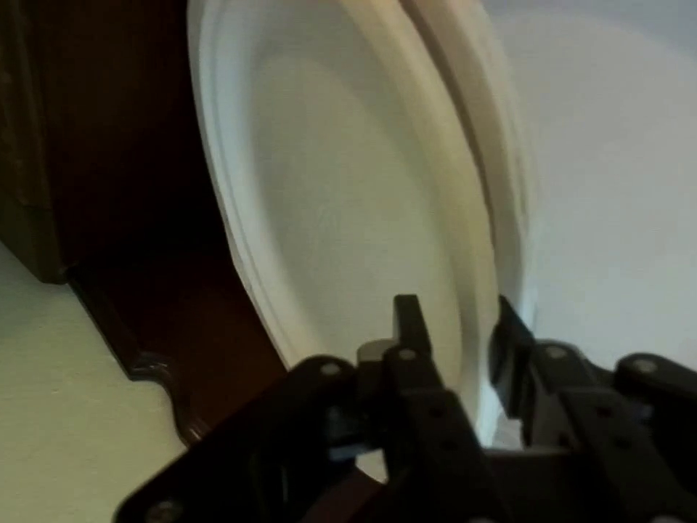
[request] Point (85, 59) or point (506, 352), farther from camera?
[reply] Point (85, 59).
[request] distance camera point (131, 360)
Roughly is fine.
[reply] 34 cm.
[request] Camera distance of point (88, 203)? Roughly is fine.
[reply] 32 cm.
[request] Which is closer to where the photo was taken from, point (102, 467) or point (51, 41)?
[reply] Point (51, 41).
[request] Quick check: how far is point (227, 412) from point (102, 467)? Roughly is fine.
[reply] 7 cm.
